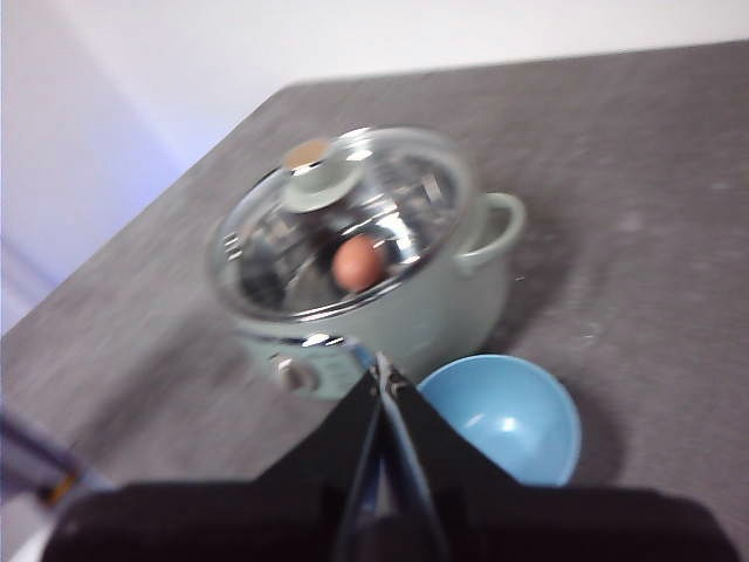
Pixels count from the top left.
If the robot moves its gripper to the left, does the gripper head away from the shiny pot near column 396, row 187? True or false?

true

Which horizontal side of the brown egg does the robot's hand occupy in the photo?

right

